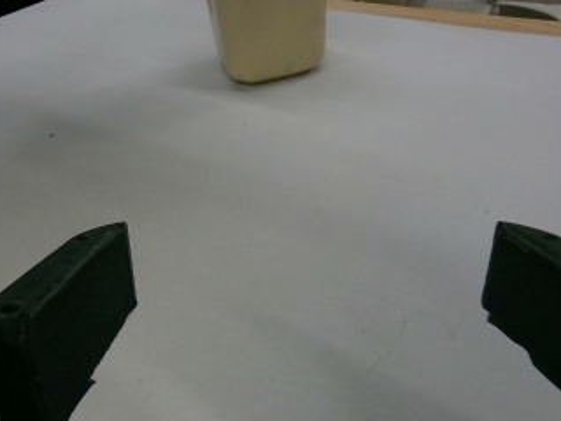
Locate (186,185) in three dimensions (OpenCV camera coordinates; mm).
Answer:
(-56, -15, 225)

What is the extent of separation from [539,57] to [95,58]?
0.39 metres

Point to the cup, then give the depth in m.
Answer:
(269, 41), 0.275 m

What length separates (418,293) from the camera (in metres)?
0.16

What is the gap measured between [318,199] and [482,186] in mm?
88

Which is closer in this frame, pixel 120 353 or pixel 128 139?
pixel 120 353

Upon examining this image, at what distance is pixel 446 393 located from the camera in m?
0.13

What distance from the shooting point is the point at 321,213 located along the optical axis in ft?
0.66

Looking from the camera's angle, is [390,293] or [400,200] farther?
[400,200]

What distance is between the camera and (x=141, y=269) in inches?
7.23

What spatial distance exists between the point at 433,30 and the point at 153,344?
348 millimetres

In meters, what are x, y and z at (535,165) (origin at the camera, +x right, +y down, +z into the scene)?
(0.141, -0.025, 0.212)

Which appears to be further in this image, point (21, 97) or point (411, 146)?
point (21, 97)

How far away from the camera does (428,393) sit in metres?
0.13

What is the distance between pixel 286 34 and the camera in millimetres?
275

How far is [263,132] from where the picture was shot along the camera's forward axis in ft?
0.84

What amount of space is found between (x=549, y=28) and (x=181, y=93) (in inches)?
13.12

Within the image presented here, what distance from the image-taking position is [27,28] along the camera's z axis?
0.46m
